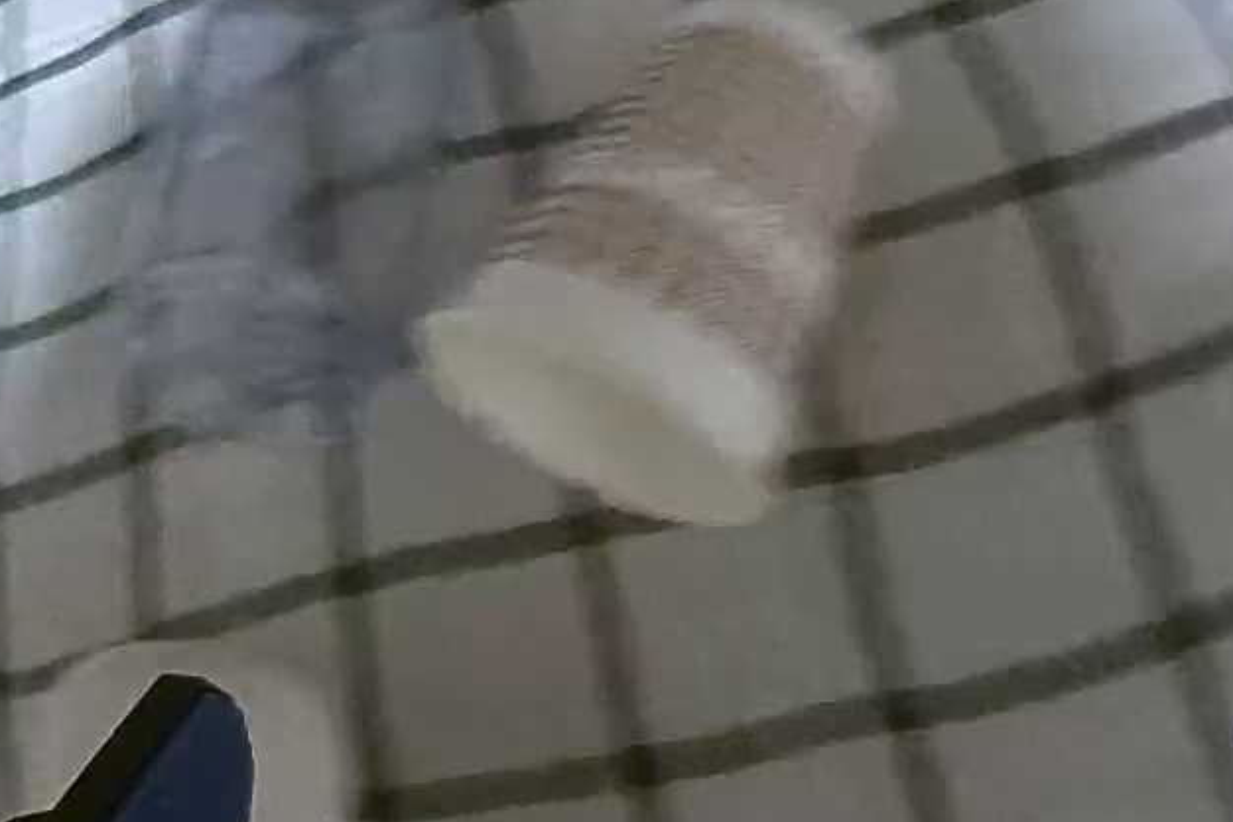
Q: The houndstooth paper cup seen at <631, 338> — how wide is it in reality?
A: Around 59mm
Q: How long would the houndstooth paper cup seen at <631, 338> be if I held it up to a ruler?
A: Around 105mm
